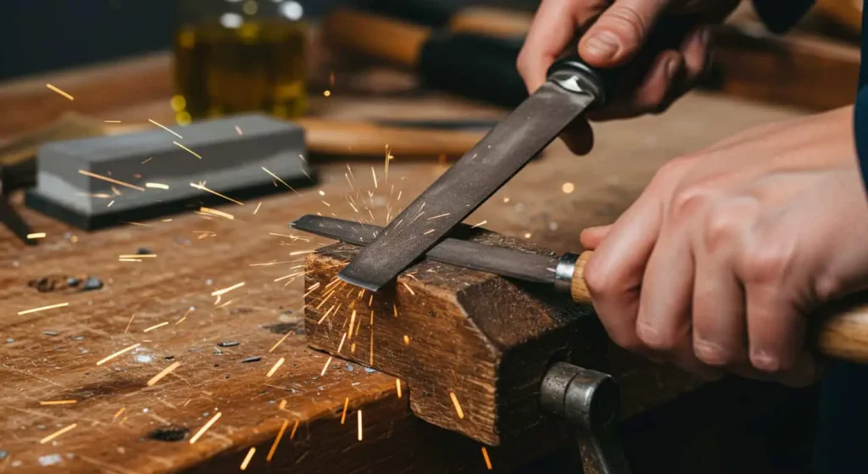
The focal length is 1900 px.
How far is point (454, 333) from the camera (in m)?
0.981
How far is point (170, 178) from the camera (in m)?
1.256
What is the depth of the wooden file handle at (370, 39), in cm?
189.4
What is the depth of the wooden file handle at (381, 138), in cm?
141.5
